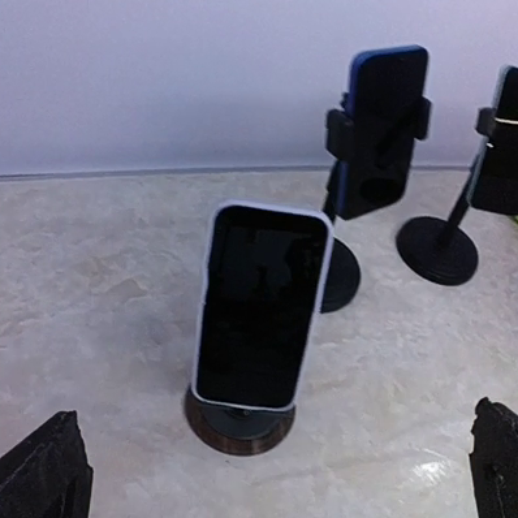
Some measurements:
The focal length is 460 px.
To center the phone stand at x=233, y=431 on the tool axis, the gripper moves 33 millimetres to the left and 222 millimetres down.
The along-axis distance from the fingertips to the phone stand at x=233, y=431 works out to 167 millimetres.
